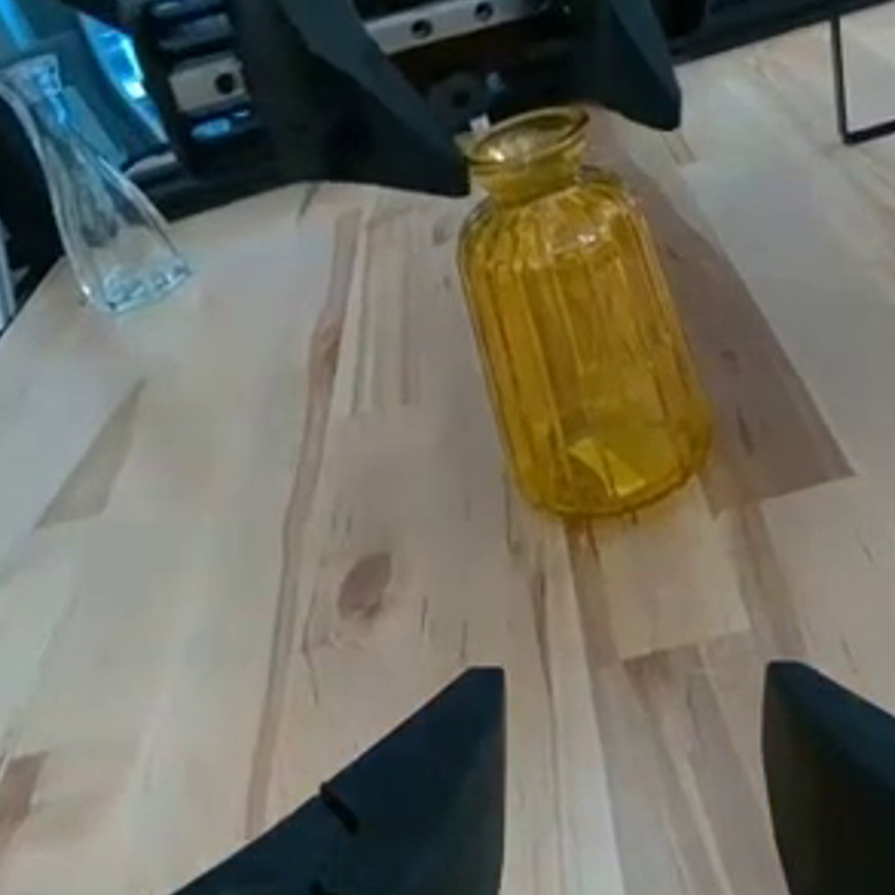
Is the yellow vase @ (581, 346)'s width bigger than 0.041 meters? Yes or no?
yes
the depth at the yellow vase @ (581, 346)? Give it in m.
Estimated at 0.274 meters.
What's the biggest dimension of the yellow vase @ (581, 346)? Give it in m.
0.114 meters end to end.
